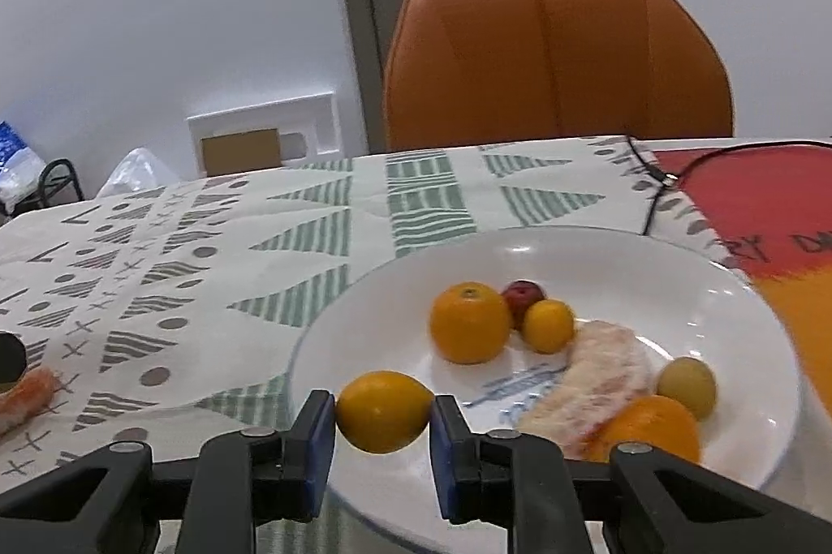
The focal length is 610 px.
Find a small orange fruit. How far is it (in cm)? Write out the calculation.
Position in the image: (471, 320)
Opposite edges: (431, 339), (508, 308)
Size in pixels = √((508 - 431)² + (339 - 308)²) = 83 px
True size ≈ 3.8 cm
Distance = focal length · true size / size in pixels = 610 · 3.8 / 83 = 27.9 cm
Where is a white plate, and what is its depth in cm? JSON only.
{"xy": [683, 302], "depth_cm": 25.9}
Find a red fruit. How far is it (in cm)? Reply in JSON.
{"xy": [520, 294], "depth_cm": 28.9}
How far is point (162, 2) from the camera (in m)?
1.594
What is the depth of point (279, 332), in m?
0.331
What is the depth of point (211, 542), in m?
0.063
